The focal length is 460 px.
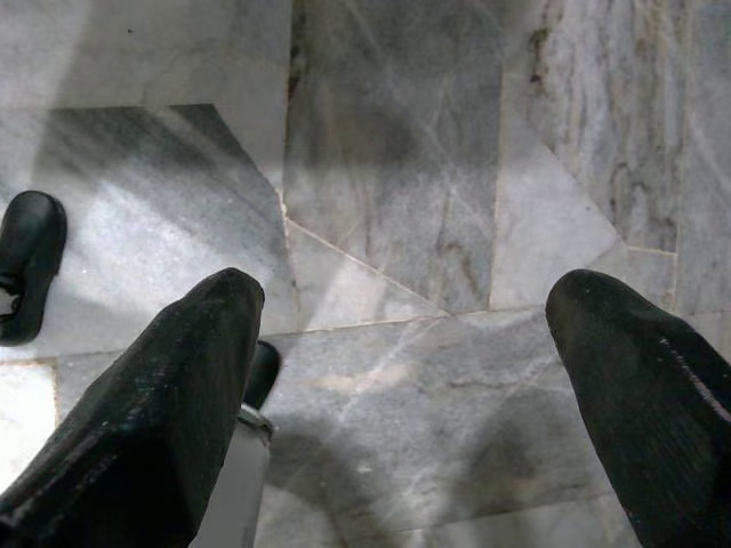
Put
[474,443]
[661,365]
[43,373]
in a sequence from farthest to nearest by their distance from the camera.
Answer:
[474,443] > [43,373] > [661,365]

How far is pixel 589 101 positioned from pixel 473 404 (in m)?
0.506

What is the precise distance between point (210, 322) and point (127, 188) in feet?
2.006

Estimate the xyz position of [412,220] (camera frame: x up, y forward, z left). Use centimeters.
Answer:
(6.4, 67.4, -7.1)

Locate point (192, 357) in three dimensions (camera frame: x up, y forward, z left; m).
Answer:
(-0.013, 0.065, 0.024)

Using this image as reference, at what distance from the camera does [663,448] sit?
6.5cm

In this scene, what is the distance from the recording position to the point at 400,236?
672 millimetres

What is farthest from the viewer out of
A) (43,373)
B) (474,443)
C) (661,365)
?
(474,443)

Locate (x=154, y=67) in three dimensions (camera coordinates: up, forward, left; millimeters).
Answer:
(258, 607, 274)

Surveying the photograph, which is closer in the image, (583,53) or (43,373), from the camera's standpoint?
(43,373)

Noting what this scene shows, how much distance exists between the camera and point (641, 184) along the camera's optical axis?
0.747 meters

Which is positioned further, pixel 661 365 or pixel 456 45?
pixel 456 45

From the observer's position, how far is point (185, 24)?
0.612 metres

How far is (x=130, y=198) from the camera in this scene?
1.985 feet

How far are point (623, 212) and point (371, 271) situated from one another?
16.61 inches

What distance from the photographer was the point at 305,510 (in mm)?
664

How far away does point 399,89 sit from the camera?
66.3 cm

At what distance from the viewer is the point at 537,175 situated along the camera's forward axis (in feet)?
2.326

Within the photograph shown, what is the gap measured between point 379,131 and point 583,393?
2.005ft

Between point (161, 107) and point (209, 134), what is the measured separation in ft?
0.224

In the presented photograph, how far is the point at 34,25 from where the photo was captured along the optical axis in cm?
58.5

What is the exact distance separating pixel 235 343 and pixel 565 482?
0.816 metres

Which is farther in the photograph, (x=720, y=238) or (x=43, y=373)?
(x=720, y=238)
